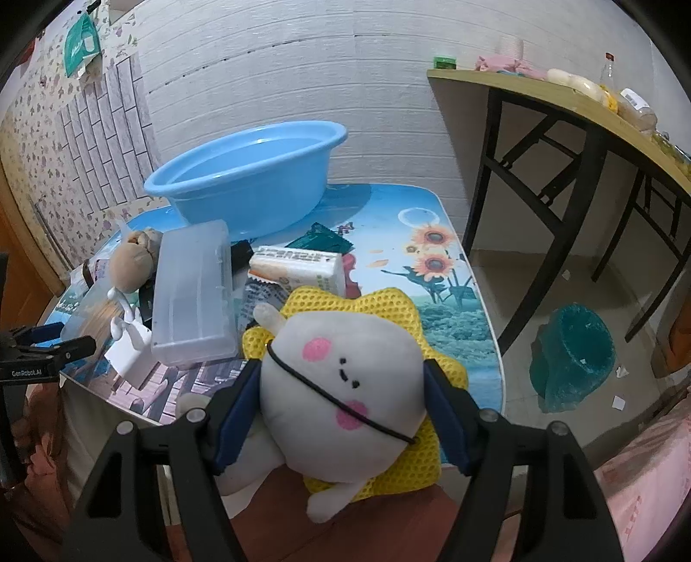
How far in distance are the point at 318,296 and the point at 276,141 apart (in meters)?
0.34

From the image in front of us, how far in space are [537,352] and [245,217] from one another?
2.898 feet

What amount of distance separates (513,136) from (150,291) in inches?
34.97

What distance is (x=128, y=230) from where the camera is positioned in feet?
0.82

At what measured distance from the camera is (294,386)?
91 millimetres

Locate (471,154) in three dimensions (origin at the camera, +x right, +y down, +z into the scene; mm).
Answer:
(411, -438, 690)

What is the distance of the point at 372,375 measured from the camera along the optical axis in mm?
92

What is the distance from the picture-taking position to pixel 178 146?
26.72 inches

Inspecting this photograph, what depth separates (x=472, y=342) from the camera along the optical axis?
17.1 cm

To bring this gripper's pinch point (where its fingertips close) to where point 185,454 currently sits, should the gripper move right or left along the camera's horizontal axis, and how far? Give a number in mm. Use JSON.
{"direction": "left", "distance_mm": 42}

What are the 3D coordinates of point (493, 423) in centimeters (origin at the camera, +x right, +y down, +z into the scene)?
(4.5, 4.0, 6.3)

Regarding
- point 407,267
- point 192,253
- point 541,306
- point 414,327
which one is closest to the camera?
point 414,327

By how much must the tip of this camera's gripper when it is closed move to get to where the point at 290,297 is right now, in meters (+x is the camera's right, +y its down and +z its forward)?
(-0.029, -0.034, 0.011)

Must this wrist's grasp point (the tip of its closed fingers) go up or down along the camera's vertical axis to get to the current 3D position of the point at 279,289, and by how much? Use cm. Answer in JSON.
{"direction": "up", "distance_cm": 3.8}

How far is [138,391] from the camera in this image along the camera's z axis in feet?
0.49

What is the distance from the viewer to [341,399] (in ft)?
0.29

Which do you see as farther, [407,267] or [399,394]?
[407,267]

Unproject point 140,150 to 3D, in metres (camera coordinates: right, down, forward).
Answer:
(-0.746, -0.520, 0.660)

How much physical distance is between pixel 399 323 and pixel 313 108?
29.23 inches

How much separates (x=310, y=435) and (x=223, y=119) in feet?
2.88

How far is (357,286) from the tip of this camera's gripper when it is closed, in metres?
0.10

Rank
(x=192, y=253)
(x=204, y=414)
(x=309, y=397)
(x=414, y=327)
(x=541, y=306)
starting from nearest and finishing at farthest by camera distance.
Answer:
(x=204, y=414) → (x=309, y=397) → (x=414, y=327) → (x=192, y=253) → (x=541, y=306)

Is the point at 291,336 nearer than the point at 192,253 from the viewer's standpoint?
Yes

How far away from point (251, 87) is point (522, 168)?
885mm

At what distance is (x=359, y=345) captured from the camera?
0.319 ft

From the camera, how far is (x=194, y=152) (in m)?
0.32

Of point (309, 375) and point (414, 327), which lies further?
point (414, 327)
